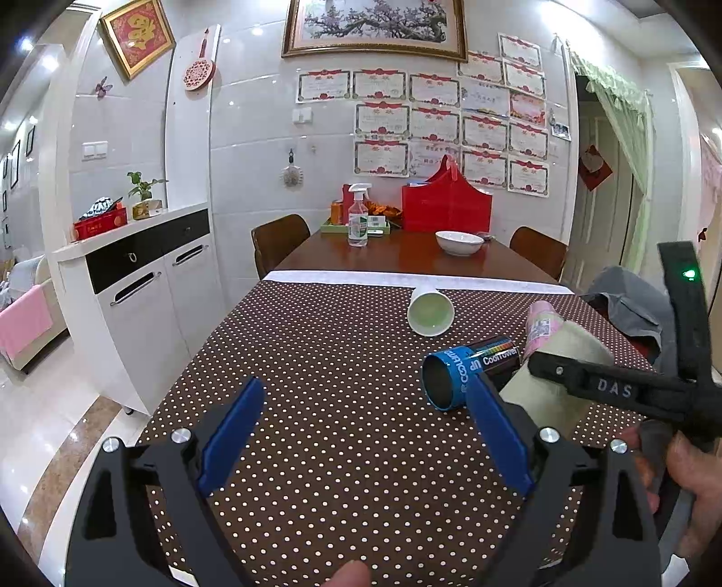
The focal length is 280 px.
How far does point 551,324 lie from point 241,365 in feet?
1.467

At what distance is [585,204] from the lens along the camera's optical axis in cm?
174.2

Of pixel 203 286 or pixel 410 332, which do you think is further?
pixel 203 286

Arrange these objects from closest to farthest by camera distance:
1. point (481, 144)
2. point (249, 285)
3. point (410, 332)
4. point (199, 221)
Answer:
point (410, 332) < point (481, 144) < point (199, 221) < point (249, 285)

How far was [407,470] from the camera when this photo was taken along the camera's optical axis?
22.4 centimetres

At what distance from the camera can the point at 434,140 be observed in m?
1.201

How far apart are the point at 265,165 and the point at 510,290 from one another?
131.7cm

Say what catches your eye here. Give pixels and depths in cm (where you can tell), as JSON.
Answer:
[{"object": "white bowl", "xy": [459, 242], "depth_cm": 83.5}, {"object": "white paper cup", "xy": [430, 312], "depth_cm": 43.7}, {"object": "cloth", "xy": [316, 361], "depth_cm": 37.2}, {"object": "white cabinet", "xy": [136, 280], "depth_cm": 85.6}, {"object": "blue Cooltower can", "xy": [465, 375]}]

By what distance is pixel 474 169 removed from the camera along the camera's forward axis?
1248mm

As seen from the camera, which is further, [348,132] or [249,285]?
[249,285]

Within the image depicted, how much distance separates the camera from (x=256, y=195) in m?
1.367

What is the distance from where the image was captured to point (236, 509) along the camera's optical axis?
0.171 m

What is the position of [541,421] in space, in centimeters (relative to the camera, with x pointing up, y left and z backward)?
(-8.9, -13.3, -16.2)

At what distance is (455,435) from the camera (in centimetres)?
26.0

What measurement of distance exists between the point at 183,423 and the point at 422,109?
150.5cm

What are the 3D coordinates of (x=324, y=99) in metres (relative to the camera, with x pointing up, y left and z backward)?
(1.035, 0.196, -1.132)

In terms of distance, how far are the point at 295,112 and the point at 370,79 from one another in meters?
0.424

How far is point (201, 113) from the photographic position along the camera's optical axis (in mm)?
1121
